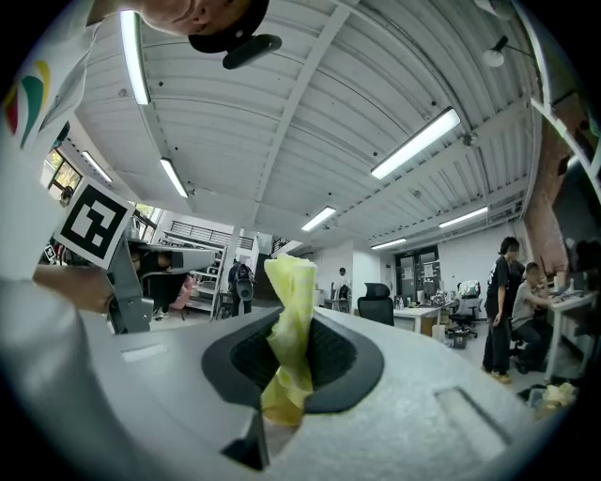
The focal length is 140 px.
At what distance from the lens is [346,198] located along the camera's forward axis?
2762mm

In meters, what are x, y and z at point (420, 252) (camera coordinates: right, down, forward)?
(4.669, 0.574, 4.355)

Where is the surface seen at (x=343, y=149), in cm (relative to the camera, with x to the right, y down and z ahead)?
(63.8, -120.5, 172.2)

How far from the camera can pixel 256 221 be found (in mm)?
4305

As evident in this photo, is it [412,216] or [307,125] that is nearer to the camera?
[307,125]

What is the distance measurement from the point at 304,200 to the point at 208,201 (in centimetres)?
252.0

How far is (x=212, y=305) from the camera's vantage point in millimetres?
2951

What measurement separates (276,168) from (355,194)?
1579mm

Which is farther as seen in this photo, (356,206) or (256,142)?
(356,206)

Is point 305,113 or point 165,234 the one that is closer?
point 305,113

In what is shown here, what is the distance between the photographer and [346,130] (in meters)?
1.444

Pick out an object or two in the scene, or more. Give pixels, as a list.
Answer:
- cloth (289,310)

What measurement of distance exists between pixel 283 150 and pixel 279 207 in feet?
5.272

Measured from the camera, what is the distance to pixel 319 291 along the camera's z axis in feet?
17.048

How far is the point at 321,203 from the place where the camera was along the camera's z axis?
3052 millimetres

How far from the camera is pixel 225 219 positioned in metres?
4.037

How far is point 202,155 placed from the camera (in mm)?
1939

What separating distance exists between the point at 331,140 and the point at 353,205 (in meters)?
1.658
